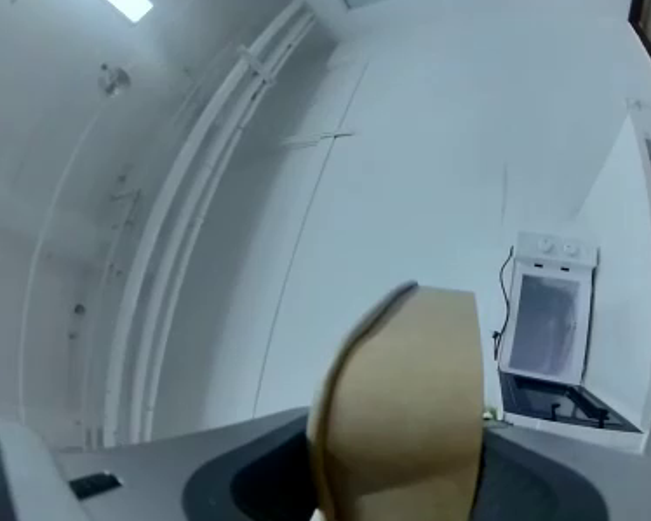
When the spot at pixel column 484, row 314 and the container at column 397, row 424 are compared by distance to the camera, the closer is the container at column 397, row 424.
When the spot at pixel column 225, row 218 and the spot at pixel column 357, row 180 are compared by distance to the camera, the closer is the spot at pixel column 357, row 180.
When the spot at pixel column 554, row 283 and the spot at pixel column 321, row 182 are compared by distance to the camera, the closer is the spot at pixel column 554, row 283.
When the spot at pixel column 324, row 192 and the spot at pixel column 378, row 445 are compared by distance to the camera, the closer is the spot at pixel column 378, row 445.
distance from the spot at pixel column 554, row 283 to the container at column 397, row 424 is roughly 0.87 m
